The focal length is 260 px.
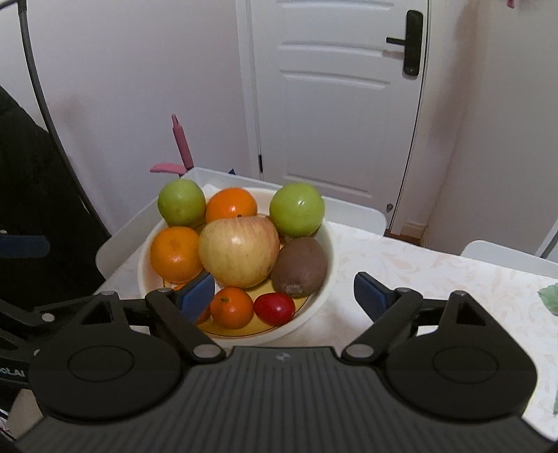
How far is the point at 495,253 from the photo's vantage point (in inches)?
9.09

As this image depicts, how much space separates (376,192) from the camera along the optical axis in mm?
1248

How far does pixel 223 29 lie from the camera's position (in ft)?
2.932

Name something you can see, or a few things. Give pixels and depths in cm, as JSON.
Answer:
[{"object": "large yellow apple", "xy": [239, 251], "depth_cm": 20.1}, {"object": "floral cloth", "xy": [419, 268], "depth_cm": 25.7}, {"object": "small red tomato", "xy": [274, 308], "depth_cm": 20.0}, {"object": "kiwi", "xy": [300, 267], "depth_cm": 22.1}, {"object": "white bowl", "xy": [328, 244], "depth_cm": 25.4}]

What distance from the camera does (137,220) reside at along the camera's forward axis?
0.923 feet

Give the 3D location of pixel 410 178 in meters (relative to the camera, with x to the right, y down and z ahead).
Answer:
(0.604, -0.166, 1.111)

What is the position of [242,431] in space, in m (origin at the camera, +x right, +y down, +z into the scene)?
(-0.007, 0.038, 0.033)

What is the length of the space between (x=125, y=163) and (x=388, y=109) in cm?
101.8

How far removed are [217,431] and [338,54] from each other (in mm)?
1146

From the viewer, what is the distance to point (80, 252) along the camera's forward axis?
18.58 inches

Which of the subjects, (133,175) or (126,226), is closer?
(126,226)

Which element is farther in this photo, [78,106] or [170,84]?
[170,84]

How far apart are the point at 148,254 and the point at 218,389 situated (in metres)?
0.236

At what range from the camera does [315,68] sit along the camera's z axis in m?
0.991

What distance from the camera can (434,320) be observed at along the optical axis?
3.29 inches

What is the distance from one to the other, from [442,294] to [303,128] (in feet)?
3.583

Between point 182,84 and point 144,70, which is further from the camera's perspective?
point 182,84

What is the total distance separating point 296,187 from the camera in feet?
0.823
